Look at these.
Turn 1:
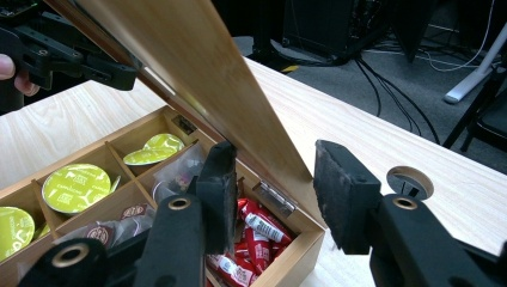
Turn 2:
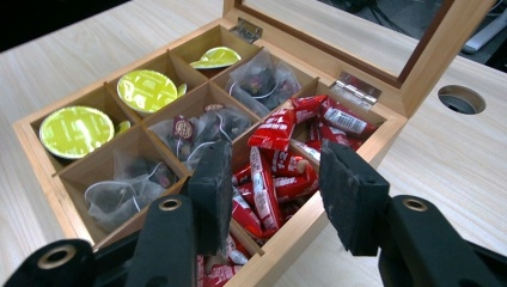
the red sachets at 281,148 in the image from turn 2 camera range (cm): 16.5
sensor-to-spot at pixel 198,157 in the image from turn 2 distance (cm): 20.5
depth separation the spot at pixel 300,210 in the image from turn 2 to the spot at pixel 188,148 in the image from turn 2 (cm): 5.0
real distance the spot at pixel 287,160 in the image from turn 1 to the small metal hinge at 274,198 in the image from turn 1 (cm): 13.3
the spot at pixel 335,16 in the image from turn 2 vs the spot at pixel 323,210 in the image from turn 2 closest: spot at pixel 323,210 in the image from turn 2
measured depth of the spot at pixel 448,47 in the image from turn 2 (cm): 16.6
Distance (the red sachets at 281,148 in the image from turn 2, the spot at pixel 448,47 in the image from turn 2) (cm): 12.7
